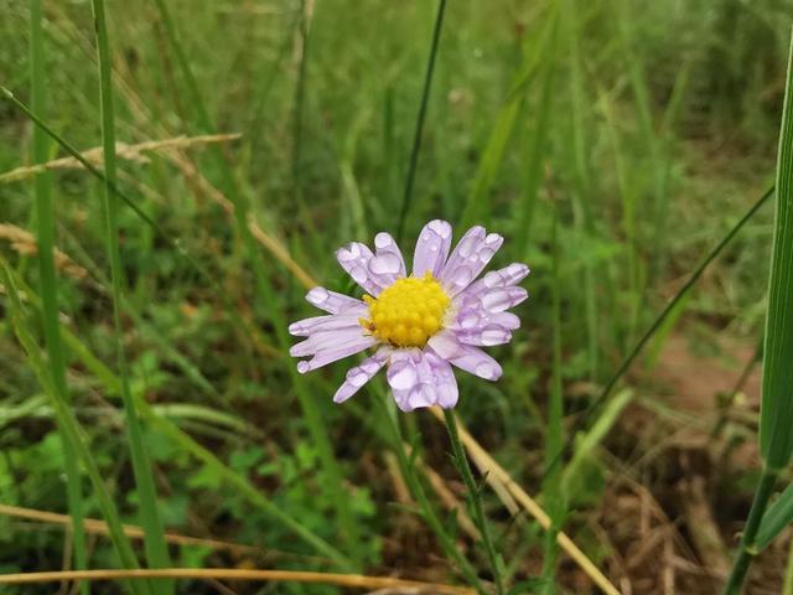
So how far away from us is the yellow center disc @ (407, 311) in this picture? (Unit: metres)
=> In this image, the depth of the yellow center disc @ (407, 311) is roughly 0.143 metres.
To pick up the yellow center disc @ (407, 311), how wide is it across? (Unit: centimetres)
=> Side to side, the width of the yellow center disc @ (407, 311) is about 1.1 centimetres.
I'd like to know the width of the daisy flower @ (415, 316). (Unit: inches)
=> The estimated width of the daisy flower @ (415, 316) is 1.3 inches.
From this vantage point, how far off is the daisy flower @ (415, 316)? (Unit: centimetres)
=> The daisy flower @ (415, 316) lies at roughly 14.2 centimetres from the camera.
